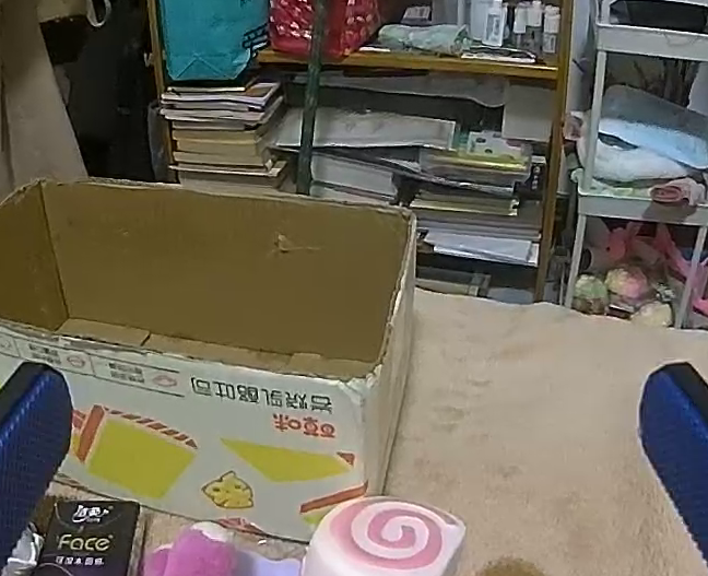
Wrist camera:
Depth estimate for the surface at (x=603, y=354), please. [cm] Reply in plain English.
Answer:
The distance from the camera to the surface at (x=603, y=354) comes out to 43.0 cm.
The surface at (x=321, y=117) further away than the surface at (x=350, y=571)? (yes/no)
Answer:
Yes
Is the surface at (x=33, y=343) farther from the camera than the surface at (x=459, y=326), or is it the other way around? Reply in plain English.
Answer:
Of the surface at (x=33, y=343) and the surface at (x=459, y=326), the more distant from the viewpoint is the surface at (x=459, y=326).
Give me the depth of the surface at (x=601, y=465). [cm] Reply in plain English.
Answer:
From the lens, the surface at (x=601, y=465) is about 34.8 cm away.
